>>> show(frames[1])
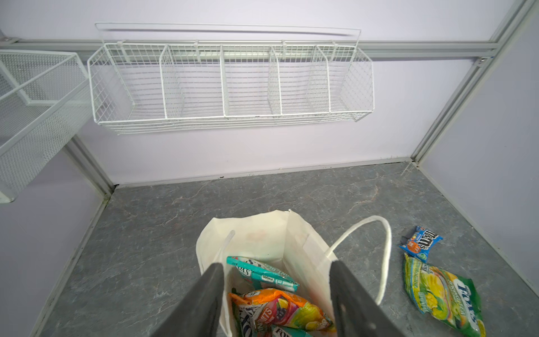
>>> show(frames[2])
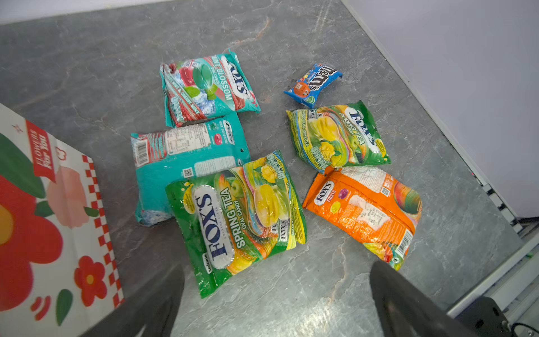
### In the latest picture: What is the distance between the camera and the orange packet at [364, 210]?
roughly 26.8 centimetres

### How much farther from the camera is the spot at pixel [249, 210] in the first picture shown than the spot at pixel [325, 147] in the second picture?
30.3 centimetres

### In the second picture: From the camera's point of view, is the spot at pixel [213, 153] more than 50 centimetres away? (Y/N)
N

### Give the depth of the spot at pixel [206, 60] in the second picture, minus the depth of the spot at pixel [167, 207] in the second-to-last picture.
-25.4 centimetres

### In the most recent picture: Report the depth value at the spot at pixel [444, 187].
roughly 34.0 centimetres

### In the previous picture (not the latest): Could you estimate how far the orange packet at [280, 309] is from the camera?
roughly 29.4 centimetres

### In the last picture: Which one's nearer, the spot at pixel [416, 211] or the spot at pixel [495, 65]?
the spot at pixel [416, 211]

